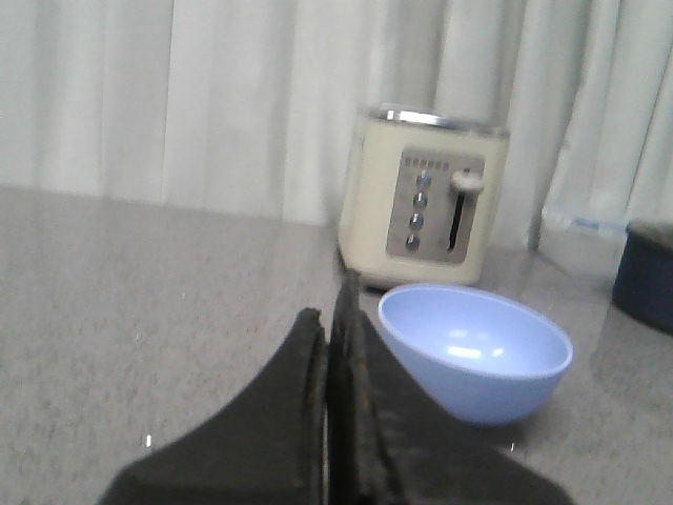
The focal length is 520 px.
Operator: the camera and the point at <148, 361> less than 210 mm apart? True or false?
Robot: false
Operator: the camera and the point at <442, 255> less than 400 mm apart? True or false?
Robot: false
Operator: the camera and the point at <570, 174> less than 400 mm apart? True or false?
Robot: false
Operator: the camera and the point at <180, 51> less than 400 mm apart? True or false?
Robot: false
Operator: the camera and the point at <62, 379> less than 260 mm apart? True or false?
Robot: false
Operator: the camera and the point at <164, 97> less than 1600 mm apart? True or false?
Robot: true
